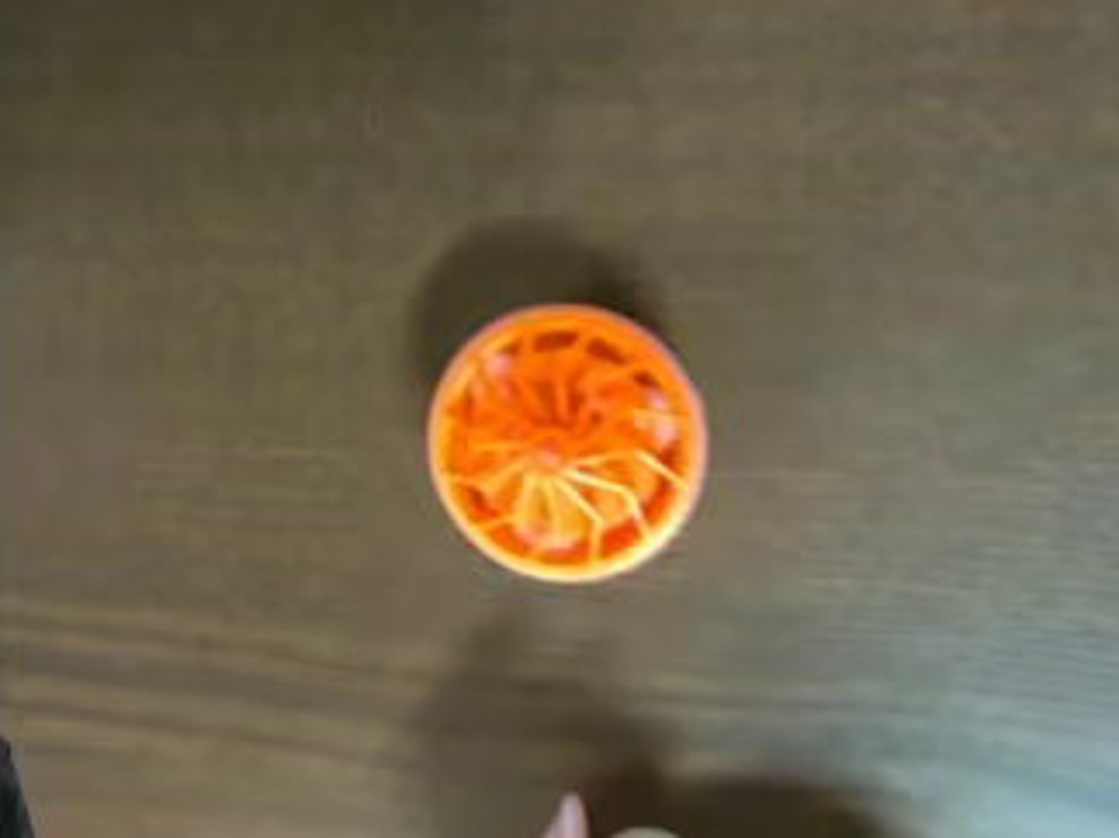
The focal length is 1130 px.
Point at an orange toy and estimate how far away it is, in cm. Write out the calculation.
Pixel: (566, 434)
Opposite edges: (431, 443), (705, 443)
Size in the image = 705 − 431 = 274 px
Physical size ≈ 5.2 cm
Distance = focal length × physical size / size in the image = 1130 × 5.2 / 274 = 21.4 cm
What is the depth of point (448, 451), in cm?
21.4
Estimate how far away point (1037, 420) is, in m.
0.22
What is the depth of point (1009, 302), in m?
0.22
